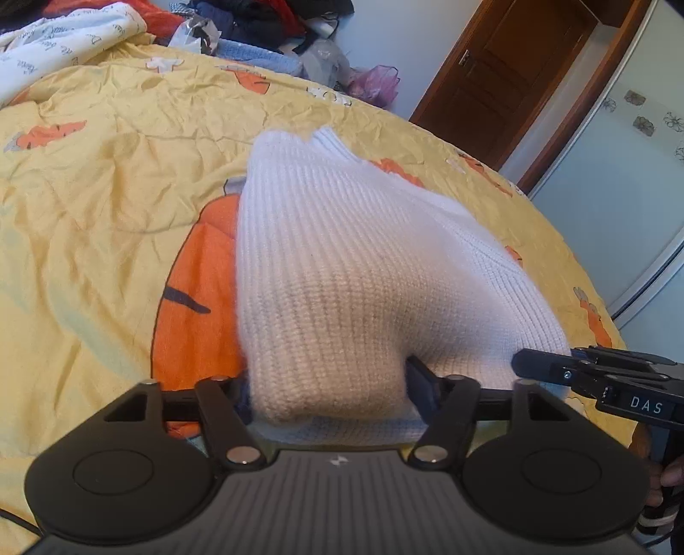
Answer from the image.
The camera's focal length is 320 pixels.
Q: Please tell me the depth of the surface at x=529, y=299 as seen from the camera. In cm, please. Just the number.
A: 20
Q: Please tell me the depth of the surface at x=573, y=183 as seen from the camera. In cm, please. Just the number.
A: 110
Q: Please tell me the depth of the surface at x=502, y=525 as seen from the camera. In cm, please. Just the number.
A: 4
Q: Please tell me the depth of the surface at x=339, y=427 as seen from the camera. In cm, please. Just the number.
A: 12
